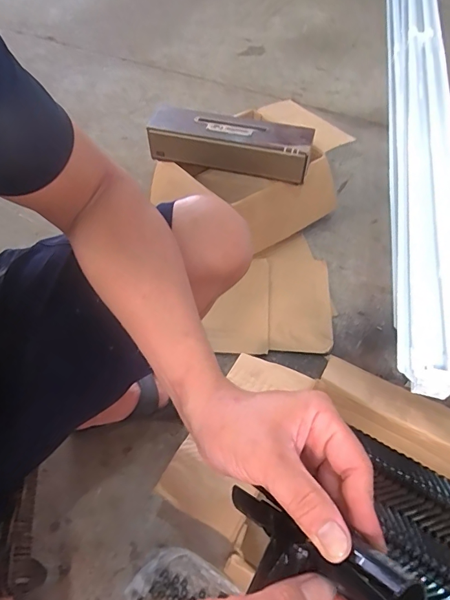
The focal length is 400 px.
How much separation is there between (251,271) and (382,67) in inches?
42.92

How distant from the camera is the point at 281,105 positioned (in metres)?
1.190

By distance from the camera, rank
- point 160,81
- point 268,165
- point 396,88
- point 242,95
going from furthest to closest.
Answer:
point 160,81 > point 242,95 > point 396,88 > point 268,165

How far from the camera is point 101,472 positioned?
0.678m

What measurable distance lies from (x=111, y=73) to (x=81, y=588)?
1.809 m

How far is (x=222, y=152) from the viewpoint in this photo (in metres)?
0.948

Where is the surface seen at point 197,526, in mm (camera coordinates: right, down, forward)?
(-44, 360, 635)

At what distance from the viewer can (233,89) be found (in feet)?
4.943

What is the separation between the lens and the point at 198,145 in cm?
95.3

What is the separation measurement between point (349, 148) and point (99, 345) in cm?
104.6

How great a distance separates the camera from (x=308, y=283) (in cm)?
92.7

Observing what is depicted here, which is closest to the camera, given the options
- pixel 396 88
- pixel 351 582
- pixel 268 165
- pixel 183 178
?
pixel 351 582

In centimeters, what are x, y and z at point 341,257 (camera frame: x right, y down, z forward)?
(28.5, -10.4, 98.1)

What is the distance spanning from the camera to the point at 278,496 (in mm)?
239

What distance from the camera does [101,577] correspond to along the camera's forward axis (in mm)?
595

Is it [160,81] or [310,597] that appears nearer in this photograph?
[310,597]

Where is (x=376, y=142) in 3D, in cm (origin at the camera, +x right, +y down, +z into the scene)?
(46.6, -48.4, 122.8)

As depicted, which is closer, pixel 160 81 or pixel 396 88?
pixel 396 88

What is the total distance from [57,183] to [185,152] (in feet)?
2.206

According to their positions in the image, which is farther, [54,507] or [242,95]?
[242,95]

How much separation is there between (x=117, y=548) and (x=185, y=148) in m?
0.827

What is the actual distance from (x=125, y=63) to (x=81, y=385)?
5.654 ft

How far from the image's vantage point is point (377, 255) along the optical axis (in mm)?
998
